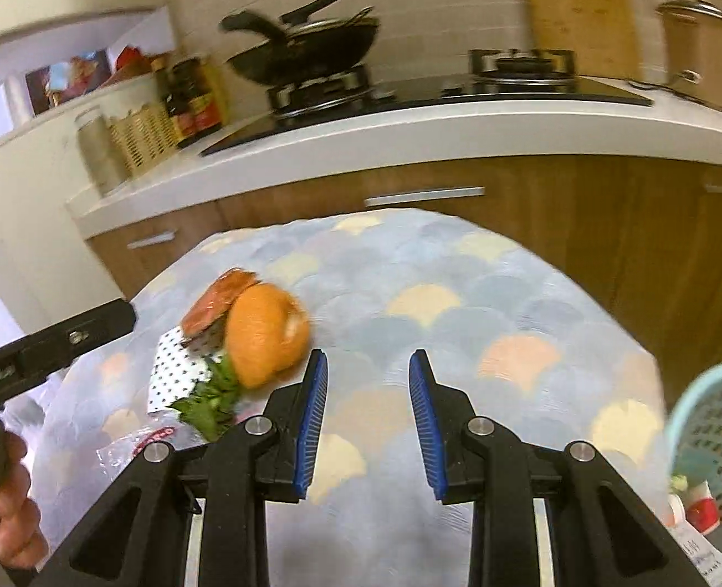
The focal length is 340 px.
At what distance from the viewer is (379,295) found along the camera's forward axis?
11.68 inches

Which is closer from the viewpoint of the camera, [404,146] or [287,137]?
[404,146]

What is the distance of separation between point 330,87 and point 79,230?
0.623m

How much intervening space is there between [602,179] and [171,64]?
1042 mm

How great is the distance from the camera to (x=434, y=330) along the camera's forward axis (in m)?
0.252

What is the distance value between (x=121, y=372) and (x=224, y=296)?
169 mm

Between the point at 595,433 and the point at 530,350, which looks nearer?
the point at 595,433

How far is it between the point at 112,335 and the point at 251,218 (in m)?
0.366

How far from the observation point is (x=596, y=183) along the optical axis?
34.0 centimetres

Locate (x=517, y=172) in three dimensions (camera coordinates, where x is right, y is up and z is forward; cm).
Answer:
(18.7, 14.3, 35.9)

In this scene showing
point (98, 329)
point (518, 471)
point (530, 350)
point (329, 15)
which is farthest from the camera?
point (329, 15)

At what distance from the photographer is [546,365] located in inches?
8.02

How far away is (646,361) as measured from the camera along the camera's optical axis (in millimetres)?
181

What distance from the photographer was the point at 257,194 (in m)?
0.445

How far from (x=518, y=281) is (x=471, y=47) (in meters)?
0.774

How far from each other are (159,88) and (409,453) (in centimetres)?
98.5

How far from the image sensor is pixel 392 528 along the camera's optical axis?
0.153m

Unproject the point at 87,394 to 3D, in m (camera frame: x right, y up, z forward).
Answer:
(-0.303, -0.115, 0.275)

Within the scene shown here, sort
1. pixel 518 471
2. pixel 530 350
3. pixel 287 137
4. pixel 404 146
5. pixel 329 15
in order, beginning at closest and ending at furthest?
pixel 518 471, pixel 530 350, pixel 404 146, pixel 287 137, pixel 329 15

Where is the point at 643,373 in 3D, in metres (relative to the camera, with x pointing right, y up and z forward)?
(0.197, -0.059, 0.174)

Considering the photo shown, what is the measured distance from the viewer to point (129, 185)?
552mm

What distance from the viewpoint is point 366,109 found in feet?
1.359

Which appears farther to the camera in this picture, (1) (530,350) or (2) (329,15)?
(2) (329,15)
